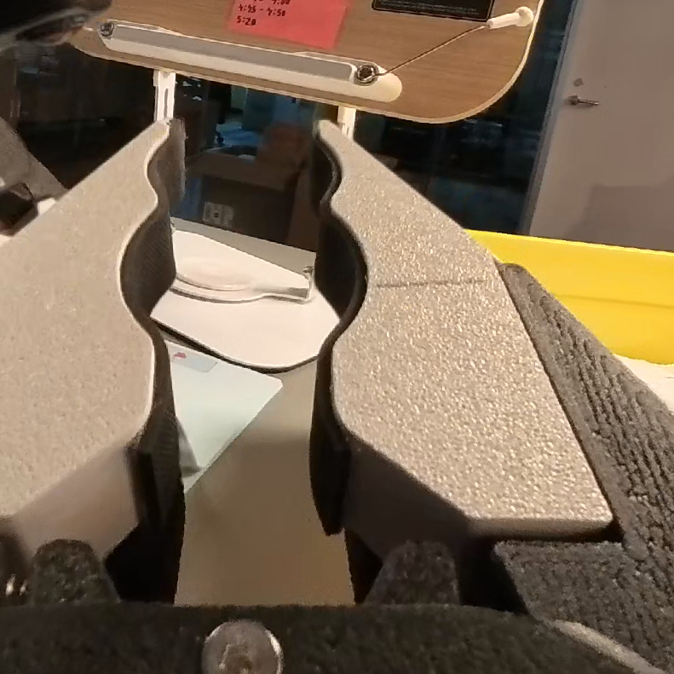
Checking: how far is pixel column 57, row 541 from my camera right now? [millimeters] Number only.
68
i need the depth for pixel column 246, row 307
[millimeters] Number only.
458
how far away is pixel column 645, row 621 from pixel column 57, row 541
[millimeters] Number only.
52
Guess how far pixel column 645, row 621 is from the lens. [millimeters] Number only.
66
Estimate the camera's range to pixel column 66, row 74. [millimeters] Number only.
4105
